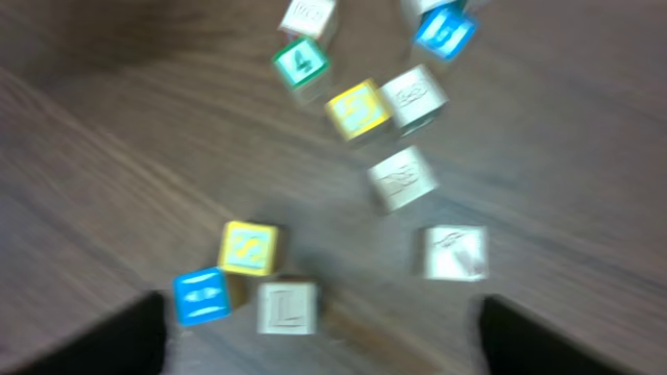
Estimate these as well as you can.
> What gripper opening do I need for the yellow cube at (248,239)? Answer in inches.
I'd estimate 1.3 inches.
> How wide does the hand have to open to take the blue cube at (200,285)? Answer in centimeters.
Maybe 3.2 centimeters.
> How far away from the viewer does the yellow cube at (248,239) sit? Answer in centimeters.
Somewhere near 20.8 centimeters.
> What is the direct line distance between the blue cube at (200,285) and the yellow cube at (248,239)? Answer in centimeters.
Estimated: 4.0 centimeters.
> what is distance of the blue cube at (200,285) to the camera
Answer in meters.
Roughly 0.205 meters from the viewpoint.
